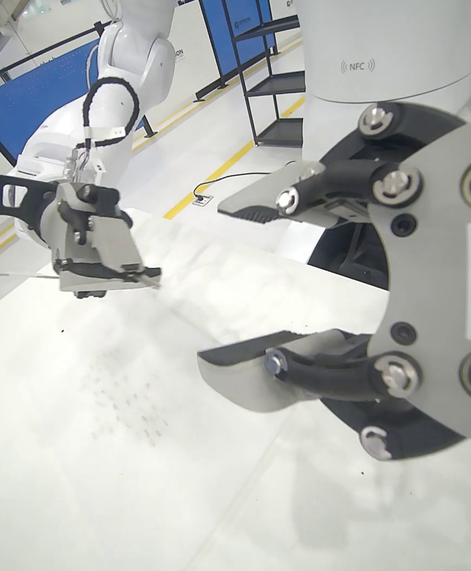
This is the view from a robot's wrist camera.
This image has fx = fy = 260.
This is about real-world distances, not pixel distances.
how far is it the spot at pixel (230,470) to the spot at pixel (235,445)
2.0 cm.

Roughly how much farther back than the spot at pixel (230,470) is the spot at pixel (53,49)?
175.1 cm.

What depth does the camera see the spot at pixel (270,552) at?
18.4 cm.

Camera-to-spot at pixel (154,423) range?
26.1 cm.

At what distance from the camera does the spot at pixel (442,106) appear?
28.8 cm.

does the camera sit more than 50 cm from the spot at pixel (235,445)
Nope.

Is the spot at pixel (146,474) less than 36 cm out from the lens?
Yep.

